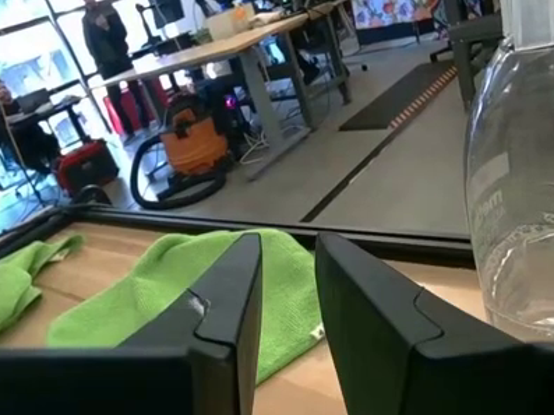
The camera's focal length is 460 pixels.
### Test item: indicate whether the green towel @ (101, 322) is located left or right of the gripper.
Left

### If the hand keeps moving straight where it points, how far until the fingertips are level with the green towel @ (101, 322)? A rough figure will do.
About 26 cm

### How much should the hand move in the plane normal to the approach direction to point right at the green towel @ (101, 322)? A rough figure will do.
Left 16 cm / down 22 cm

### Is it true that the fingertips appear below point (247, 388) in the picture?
No

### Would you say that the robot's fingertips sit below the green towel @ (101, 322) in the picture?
No

